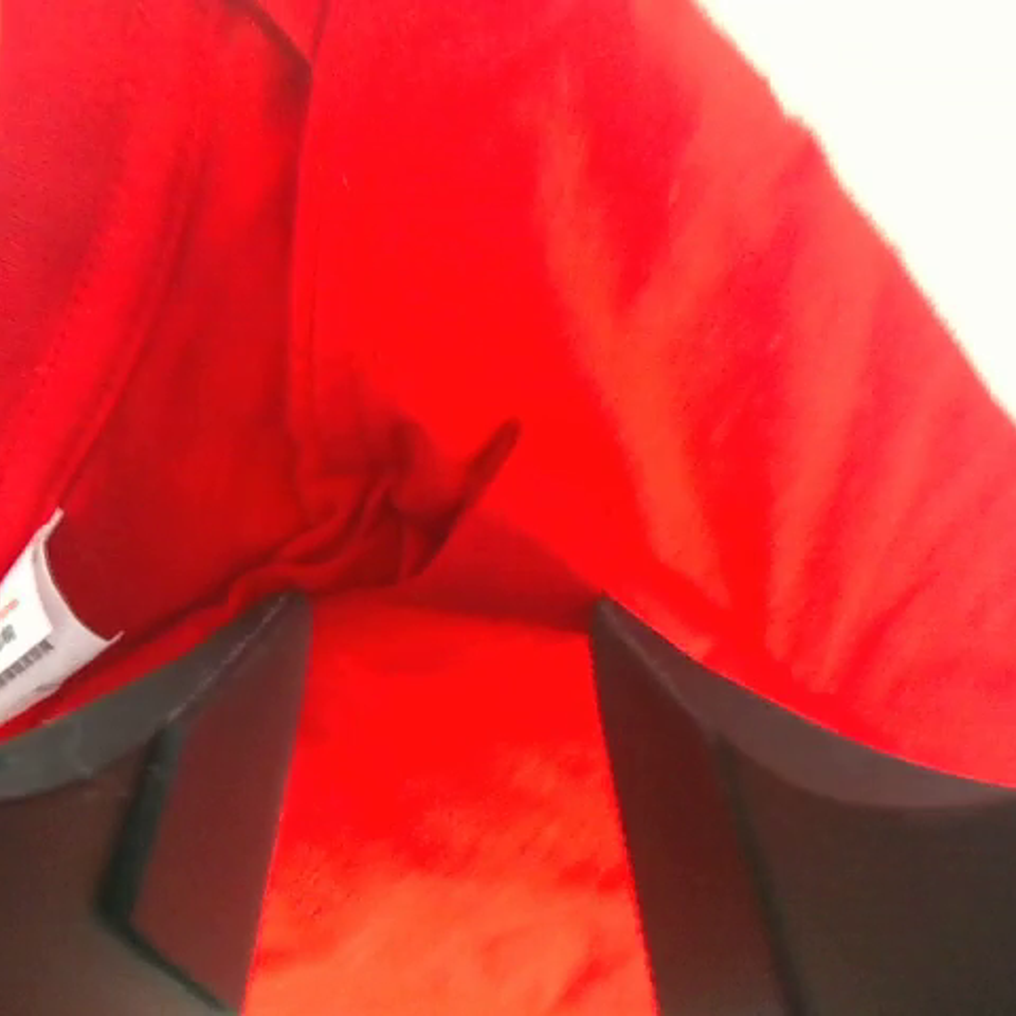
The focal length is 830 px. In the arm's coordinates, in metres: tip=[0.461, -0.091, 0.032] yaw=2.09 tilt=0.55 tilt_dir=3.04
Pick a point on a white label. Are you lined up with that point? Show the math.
White label: pixel (26, 644)
Spot straight below the gripper: (441, 616)
Error right in the picture ≈ -0.067 m
Error up in the picture ≈ 0.006 m, ignoring height (the point only appears below the landing spot because of the viewpoint)
Picture right, in the arm's axes = (cos(yaw), sin(yaw)) = (cos(2.09), sin(2.09)) = (-0.496, 0.868)
Picture up, in the arm's axes = (-sin(yaw), cos(yaw)) = (-0.868, -0.496)
Move = error right · picture right + error up · picture up = -0.067 · (-0.496, 0.868) + 0.006 · (-0.868, -0.496) = (0.028, -0.061) m
New position = tip + move = (0.461, -0.091) + (0.028, -0.061) = (0.489, -0.152) m
Distance to move = √(0.028² + (-0.061)²) = 0.067 m
Lined up (within 0.02 m)? 0.067 ≥ 0.02, so no
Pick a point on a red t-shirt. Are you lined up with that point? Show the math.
Red t-shirt: pixel (462, 322)
Spot straight below the gripper: (441, 616)
Error right in the picture ≈ 0.005 m
Error up in the picture ≈ 0.051 m
Picture right, in the arm's axes = (cos(yaw), sin(yaw)) = (cos(2.09), sin(2.09)) = (-0.496, 0.868)
Picture up, in the arm's axes = (-sin(yaw), cos(yaw)) = (-0.868, -0.496)
Move = error right · picture right + error up · picture up = 0.005 · (-0.496, 0.868) + 0.051 · (-0.868, -0.496) = (-0.047, -0.021) m
New position = tip + move = (0.461, -0.091) + (-0.047, -0.021) = (0.414, -0.112) m
Distance to move = √((-0.047)² + (-0.021)²) = 0.051 m
Lined up (within 0.02 m)? 0.051 ≥ 0.02, so no
